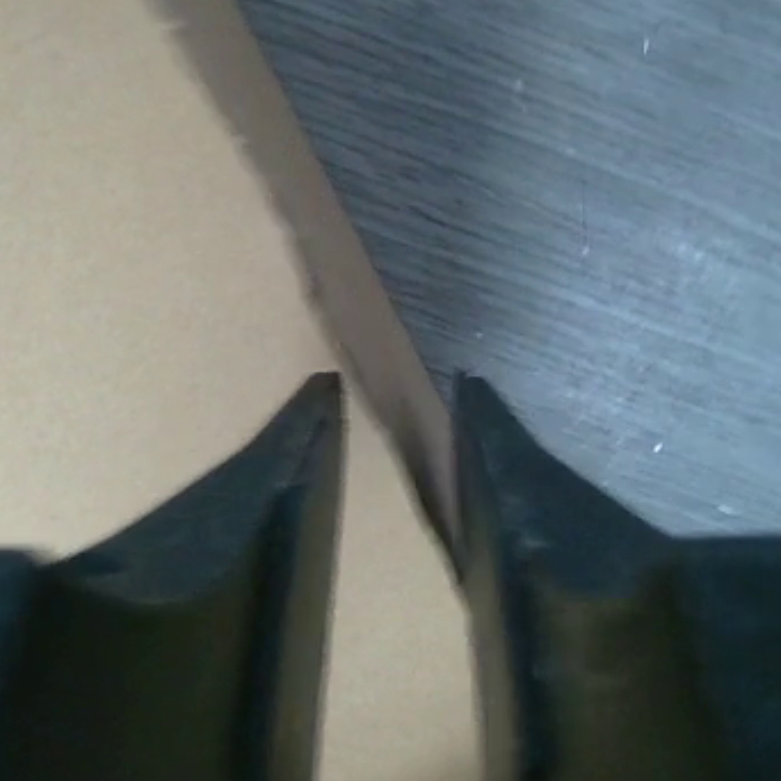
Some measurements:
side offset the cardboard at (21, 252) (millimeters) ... left 77
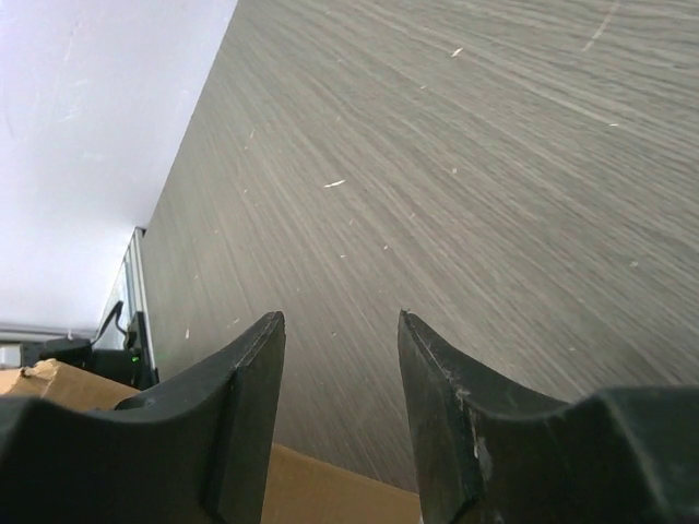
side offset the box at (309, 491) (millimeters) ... left 10
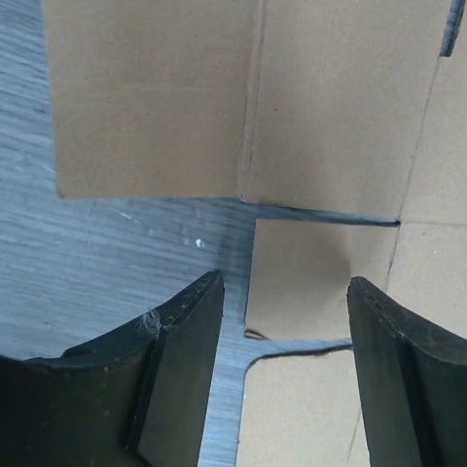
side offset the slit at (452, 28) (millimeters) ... right 58
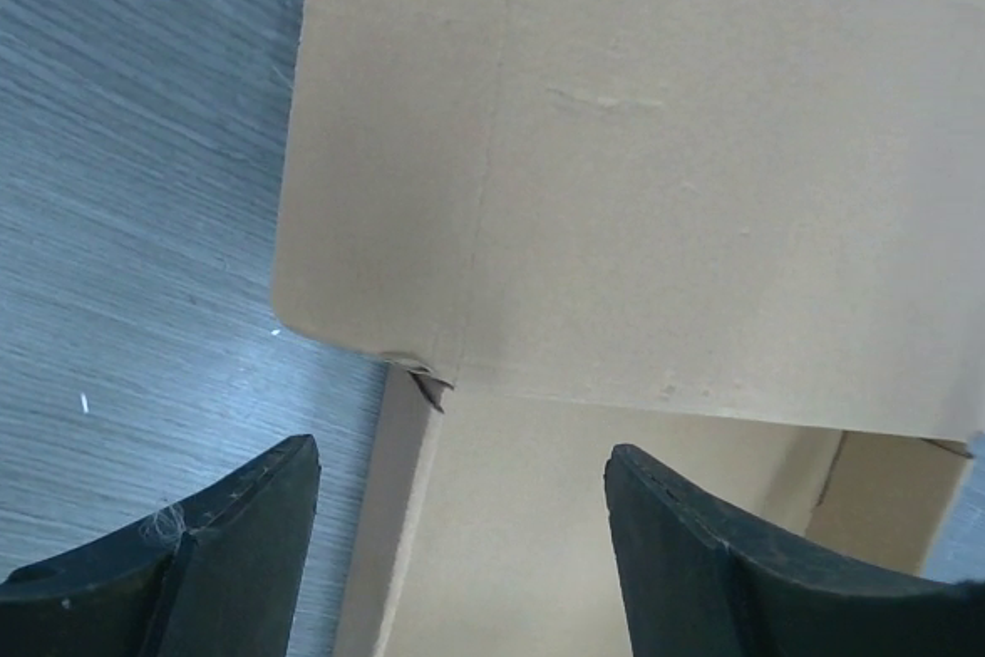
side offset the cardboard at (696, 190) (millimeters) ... right 80
